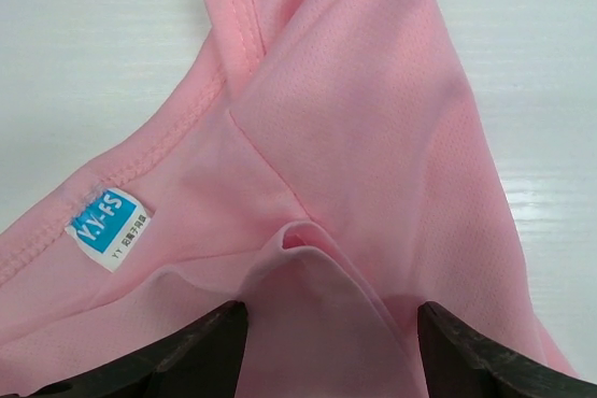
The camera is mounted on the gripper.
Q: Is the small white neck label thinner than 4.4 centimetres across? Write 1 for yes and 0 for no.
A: 1
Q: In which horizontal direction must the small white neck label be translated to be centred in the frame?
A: right
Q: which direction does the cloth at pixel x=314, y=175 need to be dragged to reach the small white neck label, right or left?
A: left
